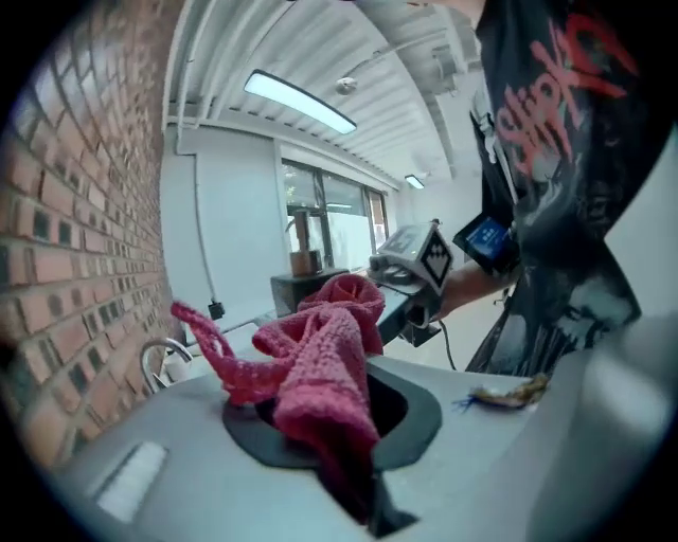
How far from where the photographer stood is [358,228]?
3579 millimetres

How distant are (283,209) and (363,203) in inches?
94.70

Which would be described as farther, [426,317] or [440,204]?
[440,204]

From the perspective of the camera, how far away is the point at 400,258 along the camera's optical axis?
0.595 ft

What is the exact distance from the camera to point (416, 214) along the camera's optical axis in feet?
13.81

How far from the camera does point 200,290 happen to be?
4.044 feet

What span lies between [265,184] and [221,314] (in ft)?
4.93

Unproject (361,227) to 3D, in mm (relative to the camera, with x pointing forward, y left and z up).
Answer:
(3677, -492, 982)

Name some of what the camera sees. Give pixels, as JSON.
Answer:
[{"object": "pink knitted cloth", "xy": [317, 371]}]

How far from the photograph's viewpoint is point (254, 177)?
158.1cm

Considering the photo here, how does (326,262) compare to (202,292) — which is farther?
(326,262)

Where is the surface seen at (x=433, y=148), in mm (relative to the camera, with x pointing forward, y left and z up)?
(2433, -1811, 2347)

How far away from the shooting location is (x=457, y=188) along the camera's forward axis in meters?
3.26

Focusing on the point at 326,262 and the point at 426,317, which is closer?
the point at 426,317

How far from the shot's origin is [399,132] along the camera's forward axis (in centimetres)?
203.2

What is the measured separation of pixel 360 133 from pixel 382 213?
2504 mm

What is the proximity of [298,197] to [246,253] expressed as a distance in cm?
128.9

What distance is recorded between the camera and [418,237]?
177 millimetres
